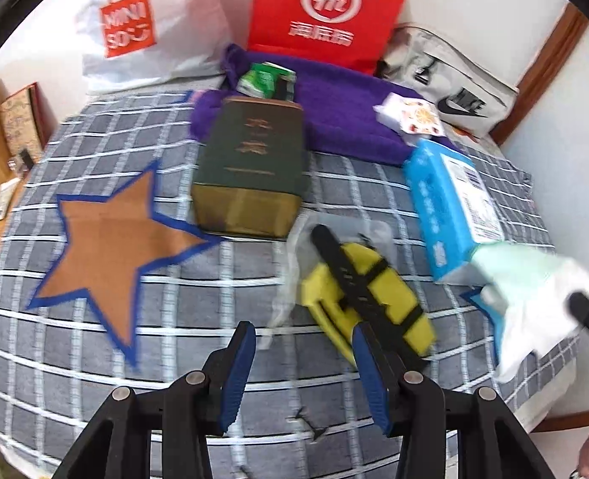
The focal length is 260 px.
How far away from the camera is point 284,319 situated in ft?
0.602

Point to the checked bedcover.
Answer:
(97, 374)

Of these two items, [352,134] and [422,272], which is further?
[352,134]

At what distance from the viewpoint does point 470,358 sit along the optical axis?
19.5 centimetres

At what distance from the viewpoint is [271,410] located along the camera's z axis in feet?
0.489

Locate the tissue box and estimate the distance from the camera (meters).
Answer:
(447, 205), 0.215 meters

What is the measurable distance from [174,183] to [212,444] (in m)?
0.221

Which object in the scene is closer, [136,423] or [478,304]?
[136,423]

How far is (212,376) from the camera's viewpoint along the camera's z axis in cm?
7.4

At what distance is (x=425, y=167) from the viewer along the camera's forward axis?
0.253 meters

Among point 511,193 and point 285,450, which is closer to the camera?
point 285,450

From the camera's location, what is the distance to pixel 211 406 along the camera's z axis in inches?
2.49

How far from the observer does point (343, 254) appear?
184 mm

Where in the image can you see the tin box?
(251, 176)

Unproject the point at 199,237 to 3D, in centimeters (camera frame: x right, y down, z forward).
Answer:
(-7.8, -0.2, 20.5)

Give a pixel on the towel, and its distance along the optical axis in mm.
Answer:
(342,108), 346 mm

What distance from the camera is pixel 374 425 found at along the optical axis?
15.5 cm

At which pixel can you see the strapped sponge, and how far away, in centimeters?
[367,290], 17.8 centimeters

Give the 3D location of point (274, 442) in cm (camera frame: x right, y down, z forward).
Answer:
(-1.5, 13.7, 13.7)

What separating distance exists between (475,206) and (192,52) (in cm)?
41.1

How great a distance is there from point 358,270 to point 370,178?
0.135 metres

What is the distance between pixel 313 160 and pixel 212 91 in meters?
0.139
